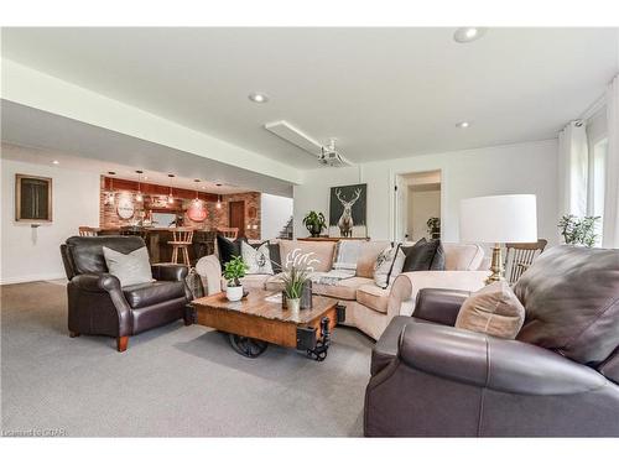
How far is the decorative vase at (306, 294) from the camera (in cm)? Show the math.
Endpoints: (306, 280), (306, 309)
Actual size: about 22.6 cm
Size in the image = 309 - 280 = 29 px
Focal length: about 270 px
Depth = focal length * actual size / size in the image = 270 * 22.6 / 29 = 210.4 cm
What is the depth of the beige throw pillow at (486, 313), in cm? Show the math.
Endpoints: (457, 314), (525, 314)
Actual size: about 27.9 cm
Size in the image = 525 - 457 = 68 px
Depth = focal length * actual size / size in the image = 270 * 27.9 / 68 = 110.8 cm
